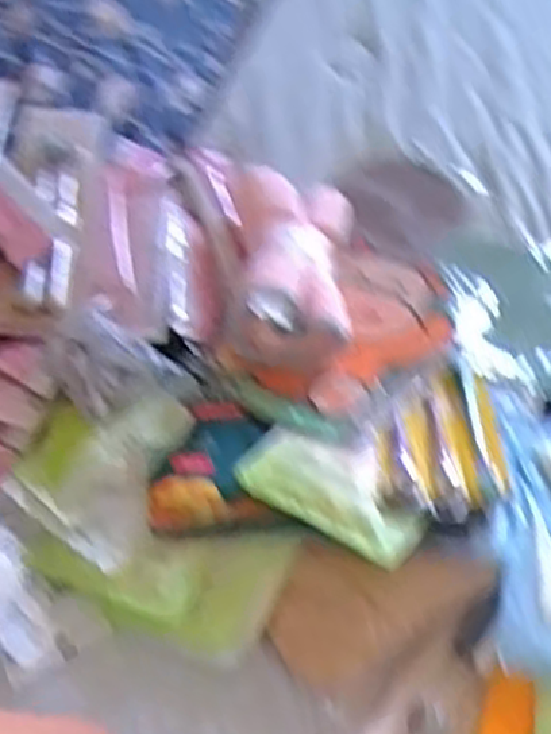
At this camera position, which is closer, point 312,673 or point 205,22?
point 312,673

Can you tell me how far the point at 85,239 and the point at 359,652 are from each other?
1.346ft

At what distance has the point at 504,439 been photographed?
2.779 feet

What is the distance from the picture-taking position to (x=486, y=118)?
1.027 m

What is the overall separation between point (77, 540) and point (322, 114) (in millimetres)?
492

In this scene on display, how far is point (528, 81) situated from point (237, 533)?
0.560m

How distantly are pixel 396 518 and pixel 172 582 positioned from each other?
0.172 meters

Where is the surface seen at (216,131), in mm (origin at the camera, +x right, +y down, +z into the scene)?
(-56, -229, 1042)

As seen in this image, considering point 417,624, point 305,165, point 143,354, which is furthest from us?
point 305,165

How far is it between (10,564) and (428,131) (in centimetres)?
54.9

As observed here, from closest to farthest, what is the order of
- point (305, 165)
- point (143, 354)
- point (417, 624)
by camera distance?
1. point (417, 624)
2. point (143, 354)
3. point (305, 165)

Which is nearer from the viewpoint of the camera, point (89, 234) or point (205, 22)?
point (89, 234)

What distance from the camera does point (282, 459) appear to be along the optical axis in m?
0.803

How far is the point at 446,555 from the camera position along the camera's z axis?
2.543ft

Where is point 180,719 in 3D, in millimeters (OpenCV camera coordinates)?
(-69, 259, 780)

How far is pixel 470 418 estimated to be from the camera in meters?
0.868

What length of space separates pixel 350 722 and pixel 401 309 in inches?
13.45

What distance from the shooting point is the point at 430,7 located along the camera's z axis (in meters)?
1.060

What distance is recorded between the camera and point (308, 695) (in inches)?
30.48

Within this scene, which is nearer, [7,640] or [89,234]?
[7,640]

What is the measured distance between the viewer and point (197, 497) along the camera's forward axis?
2.616ft

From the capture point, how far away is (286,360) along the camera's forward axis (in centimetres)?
88.1

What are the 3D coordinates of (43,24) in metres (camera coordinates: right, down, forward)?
(-0.213, -0.316, 1.001)
